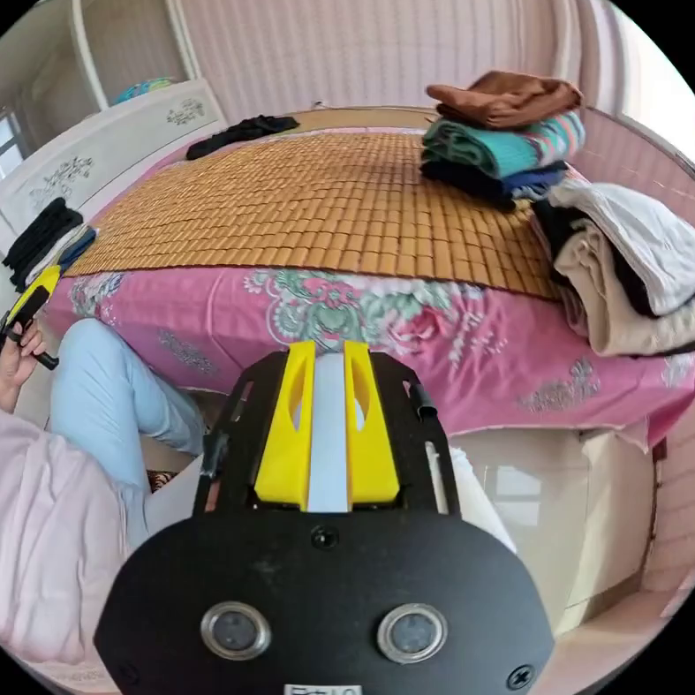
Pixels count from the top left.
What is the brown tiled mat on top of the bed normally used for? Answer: It is normally laid over a bed to give a cool surface to lie on in warm weather.
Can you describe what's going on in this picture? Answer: A fisheye view shows a bedroom where a bed has a pink floral sheet and a brown tiled mat, with clothes placed around its edges. A black and yellow gripper points toward the bed in the foreground. On the left, a person in light blue trousers and a pale pink top is holding another yellow and black tool.
How far does the camera sit from the spot at pixel (364, 304)? Answer: ~27.8 centimetres
For this image, is the woven bamboo bed mat at (325, 202) less than 20 centimetres away from the camera? Reply YES or NO. Answer: NO
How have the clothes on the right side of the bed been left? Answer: Folded and stacked in piles
Estimate depth: the soft matt pink flowered sheet at (396, 327). Answer: ~26.9 centimetres
